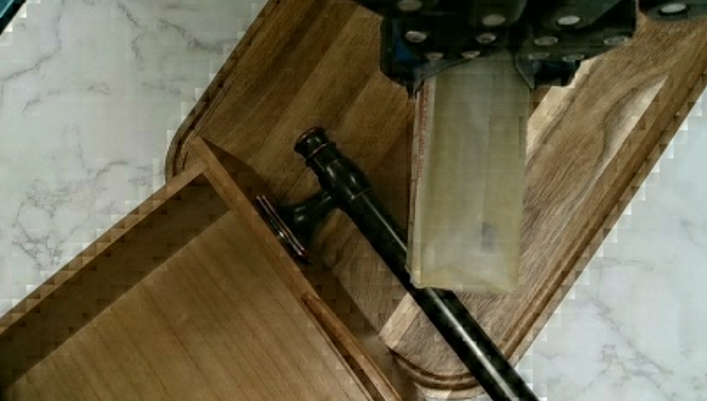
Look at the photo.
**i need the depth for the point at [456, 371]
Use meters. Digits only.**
0.377

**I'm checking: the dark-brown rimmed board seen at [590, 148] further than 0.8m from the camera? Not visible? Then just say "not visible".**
nope

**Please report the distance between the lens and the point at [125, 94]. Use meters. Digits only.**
0.474

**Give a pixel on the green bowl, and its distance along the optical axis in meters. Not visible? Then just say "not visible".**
not visible

